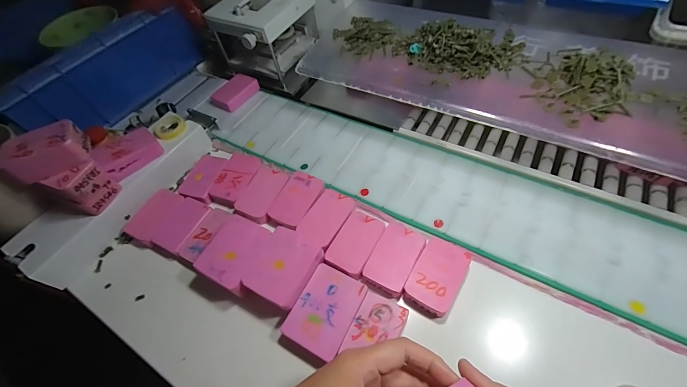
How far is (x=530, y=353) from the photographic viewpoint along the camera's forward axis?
2.209 ft

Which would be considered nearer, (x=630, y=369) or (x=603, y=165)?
(x=603, y=165)

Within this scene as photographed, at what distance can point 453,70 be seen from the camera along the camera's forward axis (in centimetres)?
34.9

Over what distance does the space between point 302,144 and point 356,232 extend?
6.56 inches

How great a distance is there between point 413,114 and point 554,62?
18.3 cm

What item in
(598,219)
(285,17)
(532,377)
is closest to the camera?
(598,219)

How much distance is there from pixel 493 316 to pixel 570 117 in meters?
0.574

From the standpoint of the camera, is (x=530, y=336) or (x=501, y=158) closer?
(x=501, y=158)

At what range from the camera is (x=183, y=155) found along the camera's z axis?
0.433 m

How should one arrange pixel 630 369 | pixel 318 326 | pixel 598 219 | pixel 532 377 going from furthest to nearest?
pixel 532 377, pixel 630 369, pixel 598 219, pixel 318 326

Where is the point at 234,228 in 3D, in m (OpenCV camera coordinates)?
(-0.121, 0.039, 0.343)

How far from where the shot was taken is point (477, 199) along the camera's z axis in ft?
1.195

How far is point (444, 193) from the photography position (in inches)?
14.70

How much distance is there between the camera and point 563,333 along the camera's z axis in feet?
2.102

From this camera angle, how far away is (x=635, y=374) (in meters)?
0.556

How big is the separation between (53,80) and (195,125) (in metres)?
0.210

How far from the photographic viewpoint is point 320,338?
0.287 metres

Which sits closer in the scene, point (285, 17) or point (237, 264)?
point (237, 264)

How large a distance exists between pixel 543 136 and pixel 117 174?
48.0 centimetres

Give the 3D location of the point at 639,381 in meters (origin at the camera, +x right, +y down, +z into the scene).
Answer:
(0.527, 0.335, 0.551)

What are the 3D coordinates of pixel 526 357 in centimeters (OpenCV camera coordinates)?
(40.0, 35.8, 67.5)

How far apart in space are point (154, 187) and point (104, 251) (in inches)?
3.80

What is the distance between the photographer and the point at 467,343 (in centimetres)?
73.8
